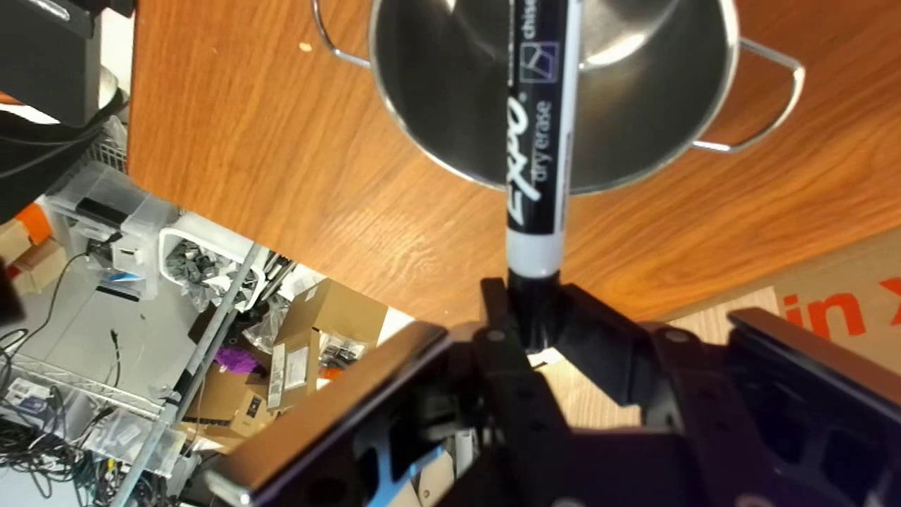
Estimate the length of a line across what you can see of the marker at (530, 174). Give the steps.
Real span ≈ 1.7 cm
Edges: (506, 174), (570, 176)
Span in the image = √((570 − 506)² + (176 − 174)²) = 64 px
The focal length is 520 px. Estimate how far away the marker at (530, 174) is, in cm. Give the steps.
Distance from the camera = focal length × real span ÷ span in the image = 520 × 1.7 ÷ 64 = 13.8 cm
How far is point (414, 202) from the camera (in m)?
0.320
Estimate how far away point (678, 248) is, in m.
0.301
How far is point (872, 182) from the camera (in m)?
0.234
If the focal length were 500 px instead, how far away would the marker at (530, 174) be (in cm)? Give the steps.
Distance from the camera = focal length × real span ÷ span in the image = 500 × 1.7 ÷ 64 = 13.3 cm
